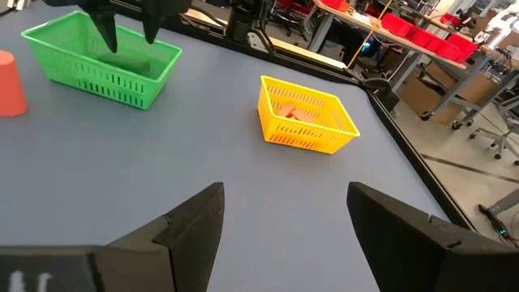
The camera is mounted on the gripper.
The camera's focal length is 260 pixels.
In end-effector terms, how much left/right and up/down until the tool tip points at the green tray at pixel <125, 76>?
(1) left: 16.9 cm / up: 2.6 cm
(2) right: 16.9 cm / up: 2.6 cm
(3) left: 16.9 cm / down: 2.6 cm
(4) right: 16.9 cm / down: 2.6 cm
(1)
What's the lateral misalignment of the yellow tray at pixel <323, 136> relative to the jaws?
(1) right: 8.3 cm
(2) left: 8.3 cm
(1)
how far ahead of the gripper tips is the yellow tray at pixel <323, 136> along its axis
(1) 49.3 cm
(2) 27.6 cm
(2)
